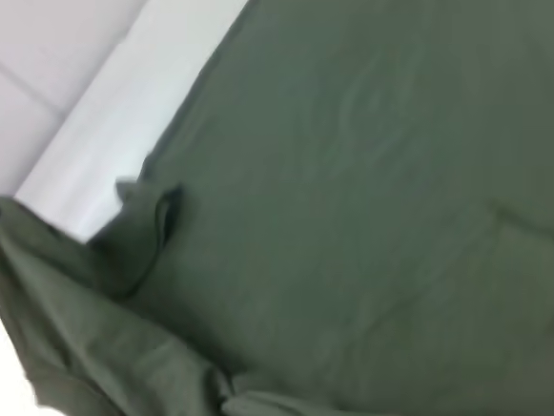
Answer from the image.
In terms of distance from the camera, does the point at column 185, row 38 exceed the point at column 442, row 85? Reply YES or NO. YES
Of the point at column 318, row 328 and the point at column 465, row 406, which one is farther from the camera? point at column 318, row 328
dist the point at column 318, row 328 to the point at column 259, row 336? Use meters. 0.048
